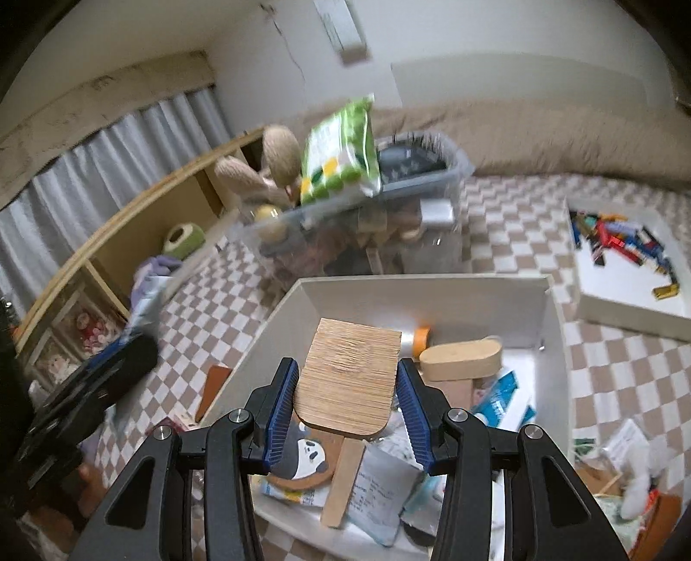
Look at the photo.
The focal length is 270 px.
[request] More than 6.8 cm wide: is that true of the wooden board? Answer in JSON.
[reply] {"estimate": false}
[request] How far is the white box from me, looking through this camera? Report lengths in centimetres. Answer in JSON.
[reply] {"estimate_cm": 28.4}
